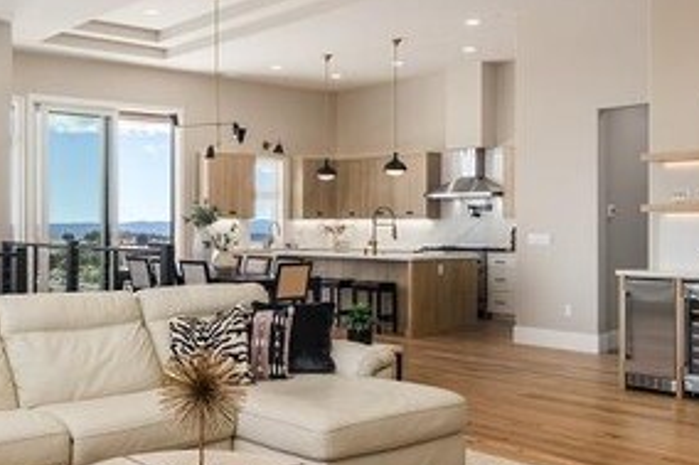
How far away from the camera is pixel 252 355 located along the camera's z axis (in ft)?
14.1

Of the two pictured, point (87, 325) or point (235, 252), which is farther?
point (235, 252)

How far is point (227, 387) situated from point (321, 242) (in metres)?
10.9

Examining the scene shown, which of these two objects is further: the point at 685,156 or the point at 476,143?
the point at 476,143

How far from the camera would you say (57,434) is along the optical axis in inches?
132

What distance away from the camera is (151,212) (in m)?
11.8

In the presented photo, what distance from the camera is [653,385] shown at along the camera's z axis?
6.68 meters

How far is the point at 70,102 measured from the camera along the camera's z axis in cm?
1082

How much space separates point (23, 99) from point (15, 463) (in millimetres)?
8031

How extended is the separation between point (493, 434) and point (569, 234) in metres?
3.91

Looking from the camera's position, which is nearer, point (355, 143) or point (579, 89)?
point (579, 89)

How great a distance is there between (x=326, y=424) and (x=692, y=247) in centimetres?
443

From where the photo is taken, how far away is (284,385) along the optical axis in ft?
13.7

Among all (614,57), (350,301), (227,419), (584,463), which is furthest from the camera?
(350,301)

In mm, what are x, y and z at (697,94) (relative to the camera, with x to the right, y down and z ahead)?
(2562, -1013, 6964)

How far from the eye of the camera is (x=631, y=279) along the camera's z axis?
6850mm

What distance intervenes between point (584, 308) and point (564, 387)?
2.01m

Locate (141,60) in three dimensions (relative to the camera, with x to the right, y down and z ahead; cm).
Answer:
(-264, -217, 1111)

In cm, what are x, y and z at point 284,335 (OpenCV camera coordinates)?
(-33, 52, 439)

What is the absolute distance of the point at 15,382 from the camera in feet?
12.6

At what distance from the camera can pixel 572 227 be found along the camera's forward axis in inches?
347

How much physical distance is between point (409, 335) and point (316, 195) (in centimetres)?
442

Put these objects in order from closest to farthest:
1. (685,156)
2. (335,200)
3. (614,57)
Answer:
(685,156) → (614,57) → (335,200)
